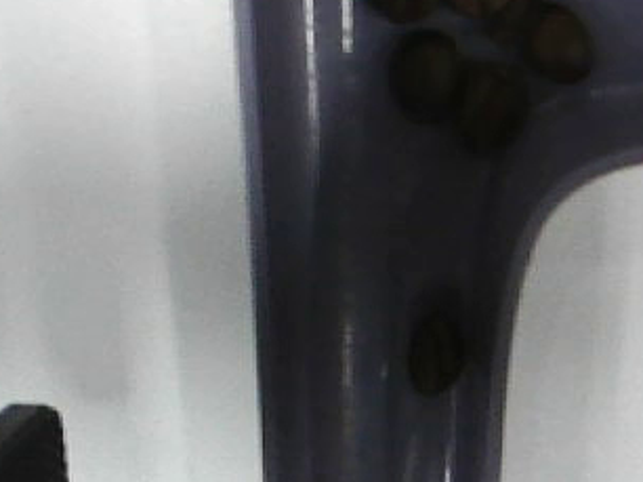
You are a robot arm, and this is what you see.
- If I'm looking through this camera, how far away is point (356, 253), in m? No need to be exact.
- 0.17 m
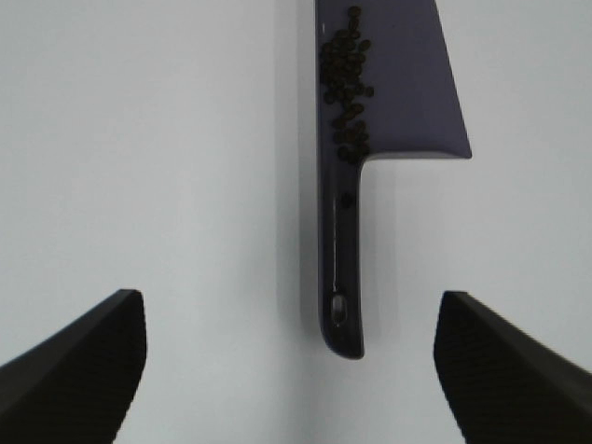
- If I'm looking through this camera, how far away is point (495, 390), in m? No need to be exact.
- 0.09 m
